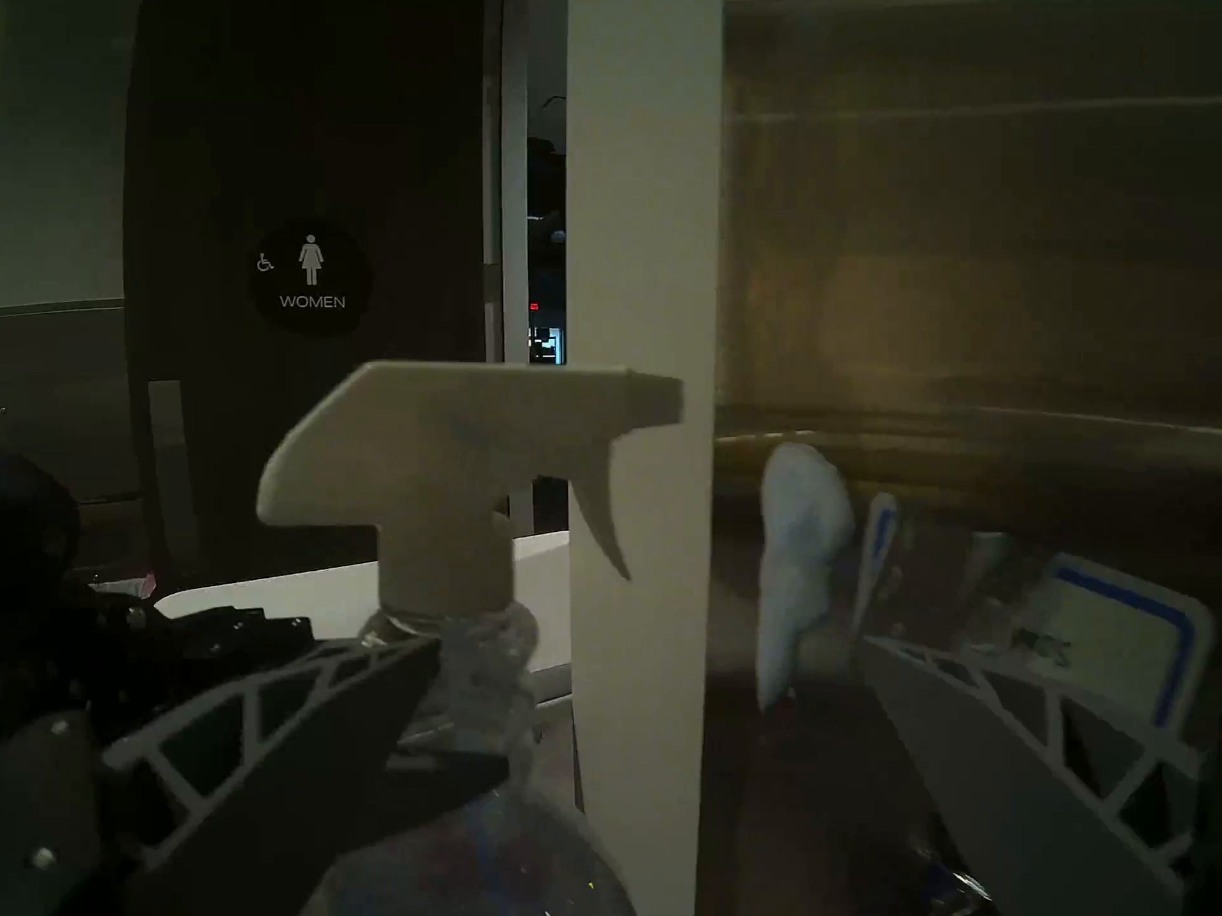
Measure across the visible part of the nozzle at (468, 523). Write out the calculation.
Physical span ≈ 6.4 cm
Edge pixels: (465, 617), (474, 363)
Span in the image = √((474 − 465)² + (617 − 363)²) = 254 px
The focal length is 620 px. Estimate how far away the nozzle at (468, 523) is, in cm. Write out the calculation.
Depth = focal length × physical span / span in the image = 620 × 6.4 / 254 = 15.6 cm
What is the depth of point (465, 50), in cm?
158.7
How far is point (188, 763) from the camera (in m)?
0.065
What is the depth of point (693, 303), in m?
0.329
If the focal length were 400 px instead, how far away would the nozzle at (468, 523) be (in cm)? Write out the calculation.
Depth = focal length × physical span / span in the image = 400 × 6.4 / 254 = 10.1 cm
